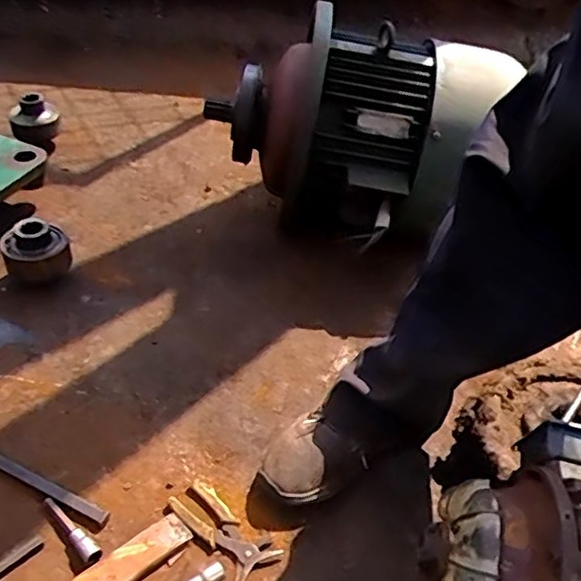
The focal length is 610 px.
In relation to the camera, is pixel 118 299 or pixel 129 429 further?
pixel 118 299

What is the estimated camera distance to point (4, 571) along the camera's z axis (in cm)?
60.7

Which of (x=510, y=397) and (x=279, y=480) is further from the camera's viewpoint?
(x=510, y=397)

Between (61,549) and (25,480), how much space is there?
0.11 m

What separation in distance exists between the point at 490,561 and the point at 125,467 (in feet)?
1.42

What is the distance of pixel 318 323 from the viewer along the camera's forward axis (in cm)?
93.4

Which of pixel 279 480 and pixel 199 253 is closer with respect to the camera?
pixel 279 480

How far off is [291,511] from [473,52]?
70.3 centimetres

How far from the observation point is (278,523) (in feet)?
2.28

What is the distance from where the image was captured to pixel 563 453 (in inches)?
23.23

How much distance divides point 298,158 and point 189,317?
312 millimetres

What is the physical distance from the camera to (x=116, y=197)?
1.15 meters

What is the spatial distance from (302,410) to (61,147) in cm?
76.6

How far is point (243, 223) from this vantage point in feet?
3.75

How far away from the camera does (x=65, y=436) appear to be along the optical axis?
752mm

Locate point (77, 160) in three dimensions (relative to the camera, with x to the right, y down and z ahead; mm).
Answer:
(-430, -259, 1219)

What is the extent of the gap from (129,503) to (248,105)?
630mm

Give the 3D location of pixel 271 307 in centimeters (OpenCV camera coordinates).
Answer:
(-3.0, 2.8, 94.3)

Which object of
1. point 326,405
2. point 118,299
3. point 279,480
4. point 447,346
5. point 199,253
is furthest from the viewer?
point 199,253

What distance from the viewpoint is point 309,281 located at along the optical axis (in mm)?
956

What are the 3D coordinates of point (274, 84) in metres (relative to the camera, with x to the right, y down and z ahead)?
(-0.027, -0.316, 0.969)

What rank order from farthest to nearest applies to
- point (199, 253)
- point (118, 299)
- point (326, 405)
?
point (199, 253) > point (118, 299) > point (326, 405)

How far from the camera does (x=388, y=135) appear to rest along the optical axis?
91.9 cm
